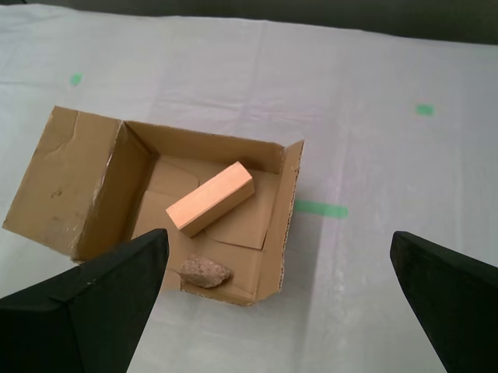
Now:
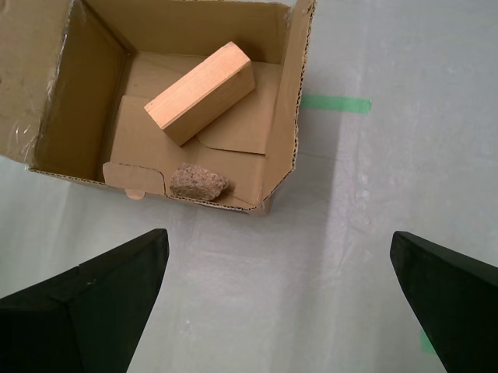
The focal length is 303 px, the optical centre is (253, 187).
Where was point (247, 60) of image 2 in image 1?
[250, 177]
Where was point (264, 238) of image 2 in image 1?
[255, 322]
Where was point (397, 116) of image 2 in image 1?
[368, 222]
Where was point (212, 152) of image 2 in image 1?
[216, 244]
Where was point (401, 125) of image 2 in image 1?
[371, 230]
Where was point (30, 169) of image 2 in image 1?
[72, 259]
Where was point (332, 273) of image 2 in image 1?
[312, 357]
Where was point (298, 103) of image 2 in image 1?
[285, 241]
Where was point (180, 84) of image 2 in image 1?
[196, 193]
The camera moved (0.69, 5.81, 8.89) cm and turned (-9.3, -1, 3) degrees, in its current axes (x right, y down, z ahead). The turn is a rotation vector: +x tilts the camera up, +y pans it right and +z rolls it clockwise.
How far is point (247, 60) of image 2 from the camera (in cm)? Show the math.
Same point in image 1: (250, 177)
Lens distortion: small
With the camera's turn undone = (250, 177) rotated by (9.3, 1, -3) degrees = (253, 127)
Shift in y = 127 - 60 = 67 px
Pixels from centre = 127 - 187 = -60 px
Depth = (focal length * move down - pixels from centre * move ahead) / shift = (303 * 5.81 - (-60) * 8.89) / 67 = (1760.43 - (-533.4)) / 67 = 2293.83 / 67 = 34.2 cm
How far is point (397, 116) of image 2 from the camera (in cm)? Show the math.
Same point in image 1: (368, 222)
Lens distortion: small
With the camera's turn undone = (368, 222) rotated by (9.3, 1, -3) degrees = (374, 167)
Shift in y = 167 - 116 = 51 px
Pixels from centre = 167 - 187 = -20 px
Depth = (focal length * move down - pixels from centre * move ahead) / shift = (303 * 5.81 - (-20) * 8.89) / 51 = (1760.43 - (-177.8)) / 51 = 1938.23 / 51 = 38.0 cm
